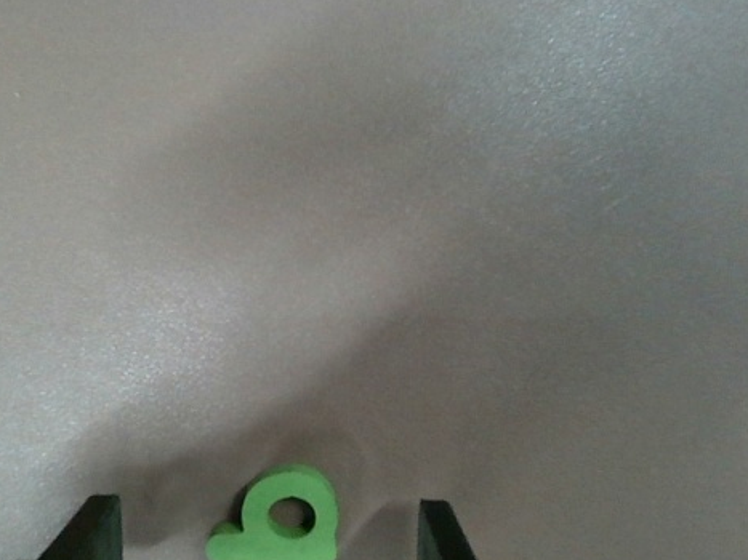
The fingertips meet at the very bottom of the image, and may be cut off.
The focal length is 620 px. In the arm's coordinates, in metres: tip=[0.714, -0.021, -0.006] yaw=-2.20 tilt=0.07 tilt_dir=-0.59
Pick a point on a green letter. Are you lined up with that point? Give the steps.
Green letter: at (276, 519)
Where the gripper would land: (268, 538)
Offset right in the picture ~ 0.002 m
Offset up in the picture ~ 0.007 m
Picture right, in the arm's axes = (cos(yaw), sin(yaw)) = (cos(-2.20), sin(-2.20)) = (-0.589, -0.808)
Picture up, in the arm's axes = (-sin(yaw), cos(yaw)) = (0.808, -0.589)
Move = offset right * picture right + offset up * picture up = 0.002 * (-0.589, -0.808) + 0.007 * (0.808, -0.589) = (0.004, -0.006) m
New position = tip + move = (0.714, -0.021) + (0.004, -0.006) = (0.718, -0.027) m
Distance to move = sqrt(0.004**2 + (-0.006)**2) = 0.007 m
Lined up (within 0.02 m)? 0.007 < 0.02, so yes
